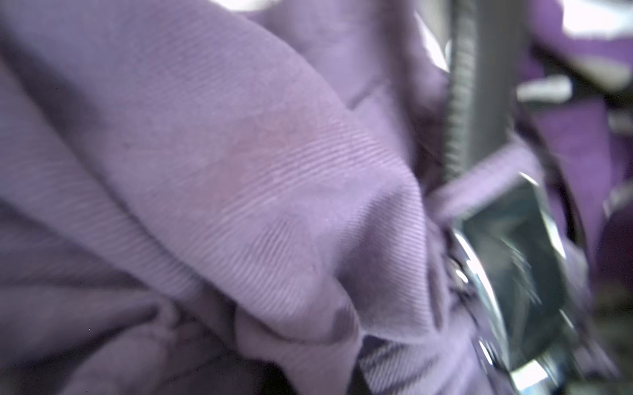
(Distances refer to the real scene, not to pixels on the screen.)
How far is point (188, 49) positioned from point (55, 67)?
0.093ft

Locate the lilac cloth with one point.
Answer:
(240,171)

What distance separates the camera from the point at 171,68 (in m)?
0.057

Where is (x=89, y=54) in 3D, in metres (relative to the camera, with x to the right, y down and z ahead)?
(-0.053, -0.030, 0.052)

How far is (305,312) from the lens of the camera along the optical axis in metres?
0.067

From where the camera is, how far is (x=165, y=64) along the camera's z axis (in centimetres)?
5.7

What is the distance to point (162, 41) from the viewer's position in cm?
5.6

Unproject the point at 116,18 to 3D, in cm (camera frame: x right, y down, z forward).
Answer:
(-4.6, -3.8, 5.1)

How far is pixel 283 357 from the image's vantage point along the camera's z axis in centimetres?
6.3

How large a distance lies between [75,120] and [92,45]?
0.018 metres

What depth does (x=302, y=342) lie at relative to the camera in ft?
0.217

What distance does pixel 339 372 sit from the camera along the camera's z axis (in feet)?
0.202

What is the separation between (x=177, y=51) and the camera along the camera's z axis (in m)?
0.057
